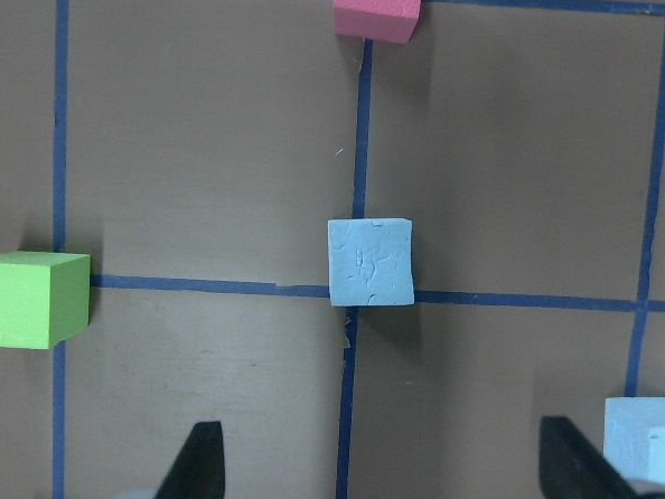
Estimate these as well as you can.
Depth reading at the spot at (368, 162)? Give it in m. No need to be exact. 0.42 metres.
Depth reading at the spot at (445, 346)? Give it in m. No need to be exact. 0.44 metres.
Depth reading at the spot at (581, 224)? Give it in m. No need to be exact. 0.43 metres.
